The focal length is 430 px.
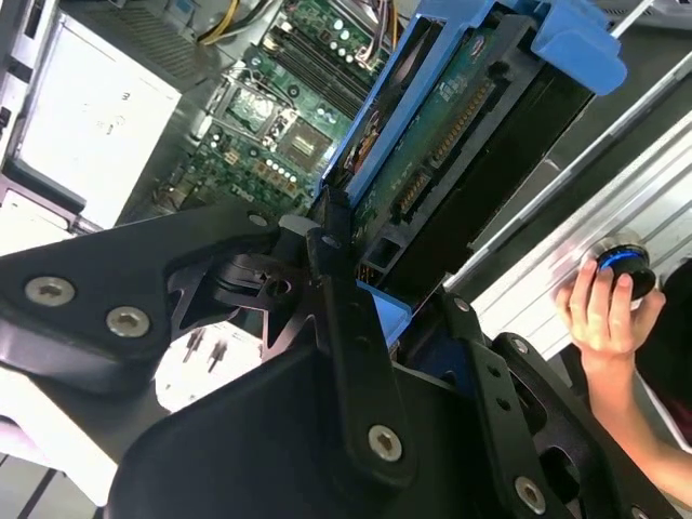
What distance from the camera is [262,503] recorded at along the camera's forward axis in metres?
0.06

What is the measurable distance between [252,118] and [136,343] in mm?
389

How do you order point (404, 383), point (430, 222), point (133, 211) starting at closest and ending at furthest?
1. point (404, 383)
2. point (430, 222)
3. point (133, 211)

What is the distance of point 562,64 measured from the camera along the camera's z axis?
8.7 cm

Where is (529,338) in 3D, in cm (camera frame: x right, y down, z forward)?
(25.4, 11.2, 58.7)

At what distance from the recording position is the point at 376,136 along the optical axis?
154 millimetres

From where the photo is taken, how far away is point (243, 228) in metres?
0.10

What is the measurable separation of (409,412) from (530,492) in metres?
0.02

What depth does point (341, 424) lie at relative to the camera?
63mm

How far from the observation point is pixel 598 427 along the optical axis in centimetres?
9.8

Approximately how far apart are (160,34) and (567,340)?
1.945 ft

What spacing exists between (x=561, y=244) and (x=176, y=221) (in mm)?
510

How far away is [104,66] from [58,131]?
6.0cm

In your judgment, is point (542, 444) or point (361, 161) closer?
point (542, 444)

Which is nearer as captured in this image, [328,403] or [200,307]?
[328,403]

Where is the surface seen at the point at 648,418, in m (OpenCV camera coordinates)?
(0.472, 0.251, 0.658)

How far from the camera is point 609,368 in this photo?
0.56 meters

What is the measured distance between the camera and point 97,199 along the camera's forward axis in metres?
0.32

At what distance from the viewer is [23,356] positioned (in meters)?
0.06

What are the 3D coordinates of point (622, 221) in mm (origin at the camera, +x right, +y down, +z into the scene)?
(321, -42, 491)

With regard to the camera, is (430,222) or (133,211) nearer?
(430,222)

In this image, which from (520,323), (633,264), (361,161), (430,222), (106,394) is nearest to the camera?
(106,394)

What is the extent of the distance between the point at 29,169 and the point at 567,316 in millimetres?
565
